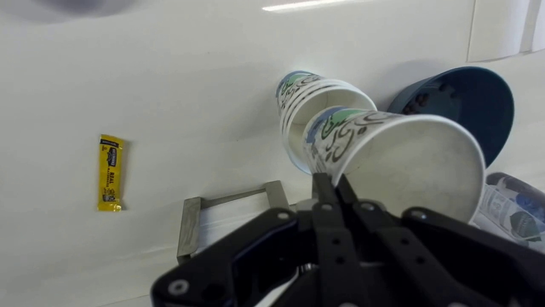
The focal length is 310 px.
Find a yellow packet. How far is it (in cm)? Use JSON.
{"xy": [110, 154], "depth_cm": 38.2}
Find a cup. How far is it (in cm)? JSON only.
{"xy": [309, 92], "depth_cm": 24.3}
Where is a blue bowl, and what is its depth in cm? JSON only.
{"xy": [466, 95], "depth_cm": 41.8}
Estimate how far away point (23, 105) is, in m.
0.345
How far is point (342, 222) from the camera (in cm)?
11.7
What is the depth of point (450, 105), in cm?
43.7
